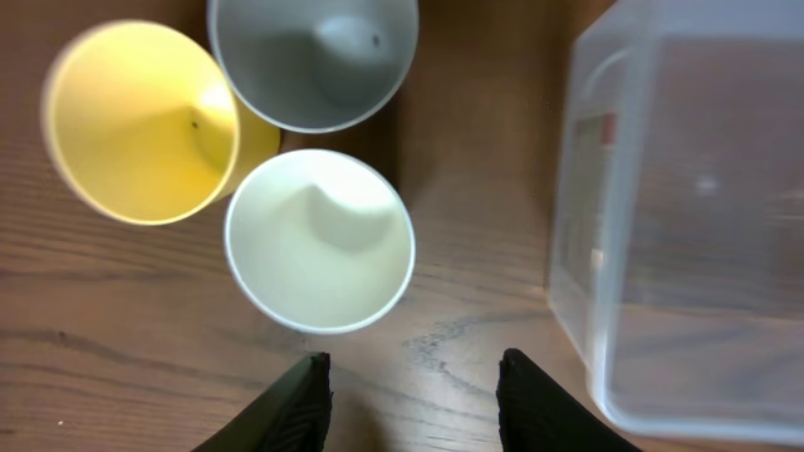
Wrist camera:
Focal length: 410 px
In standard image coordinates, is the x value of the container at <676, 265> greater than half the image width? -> yes
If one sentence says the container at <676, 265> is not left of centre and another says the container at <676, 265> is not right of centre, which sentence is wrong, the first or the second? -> the second
